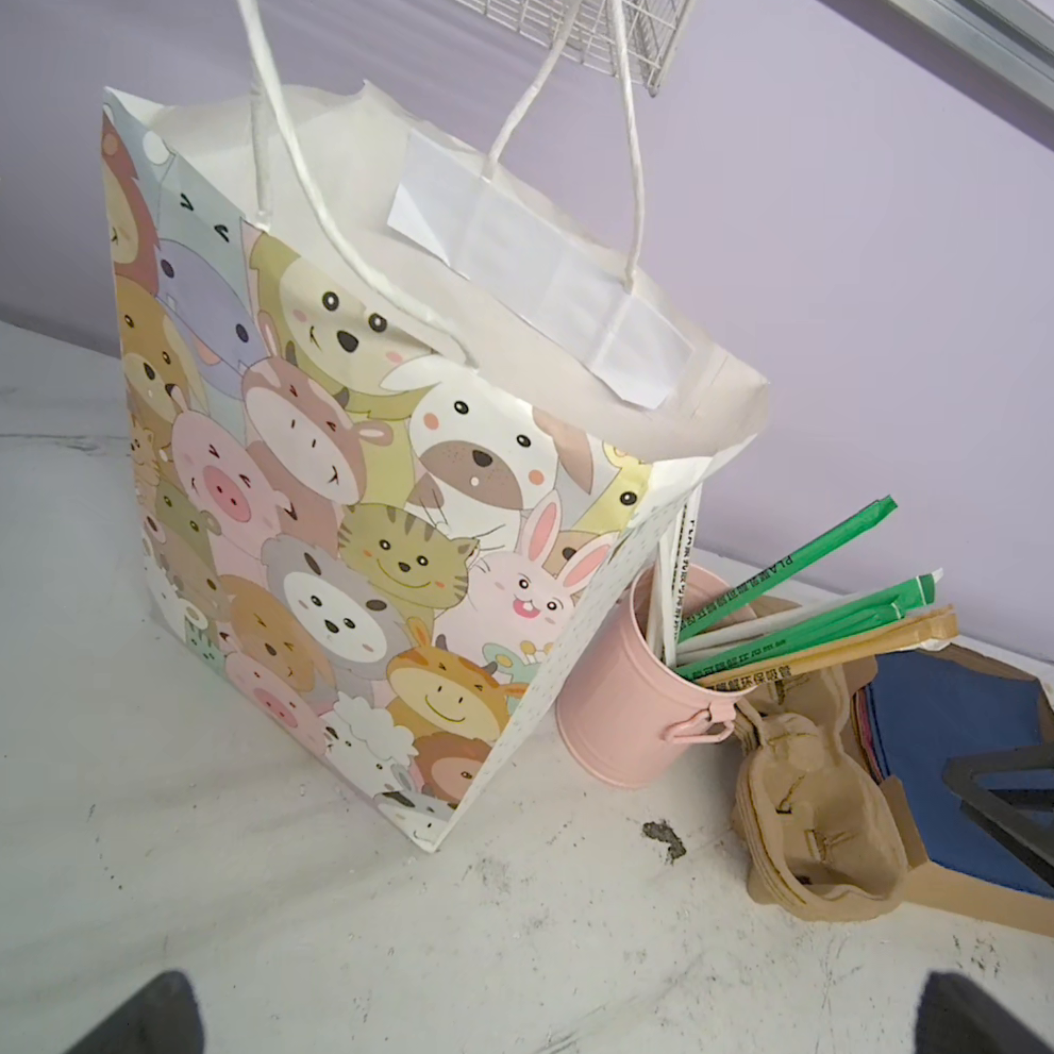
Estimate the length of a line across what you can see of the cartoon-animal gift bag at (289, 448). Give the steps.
Physical size: about 27.0 cm
Opposite edges: (157, 608), (514, 178)
Apparent size = sqrt((514 - 157)^2 + (608 - 178)^2) = 559 px
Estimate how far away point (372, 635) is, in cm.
29.9
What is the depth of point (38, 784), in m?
0.347
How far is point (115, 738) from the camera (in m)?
0.372
